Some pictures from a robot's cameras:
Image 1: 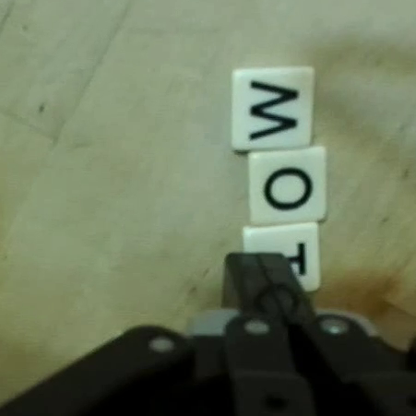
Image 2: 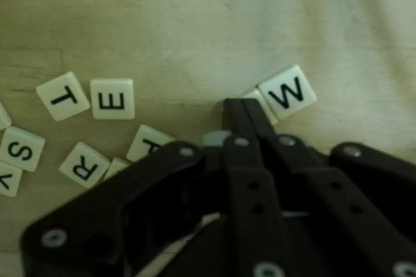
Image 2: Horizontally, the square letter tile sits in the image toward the left.
